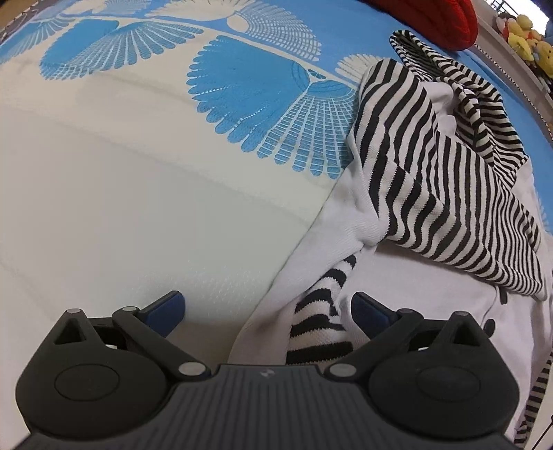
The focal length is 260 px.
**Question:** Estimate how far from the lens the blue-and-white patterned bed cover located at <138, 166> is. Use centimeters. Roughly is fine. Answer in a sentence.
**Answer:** The blue-and-white patterned bed cover located at <138, 166> has a depth from the camera of 19cm.

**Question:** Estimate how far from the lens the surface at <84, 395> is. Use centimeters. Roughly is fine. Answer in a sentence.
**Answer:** The surface at <84, 395> has a depth from the camera of 4cm.

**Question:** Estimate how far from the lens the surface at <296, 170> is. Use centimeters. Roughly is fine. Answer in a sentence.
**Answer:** The surface at <296, 170> has a depth from the camera of 21cm.

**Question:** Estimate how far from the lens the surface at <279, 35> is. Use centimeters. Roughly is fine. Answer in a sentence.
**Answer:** The surface at <279, 35> has a depth from the camera of 28cm.

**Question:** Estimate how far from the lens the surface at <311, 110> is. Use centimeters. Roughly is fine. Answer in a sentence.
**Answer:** The surface at <311, 110> has a depth from the camera of 24cm.

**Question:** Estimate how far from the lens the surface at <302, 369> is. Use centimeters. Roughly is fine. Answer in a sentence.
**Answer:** The surface at <302, 369> has a depth from the camera of 6cm.

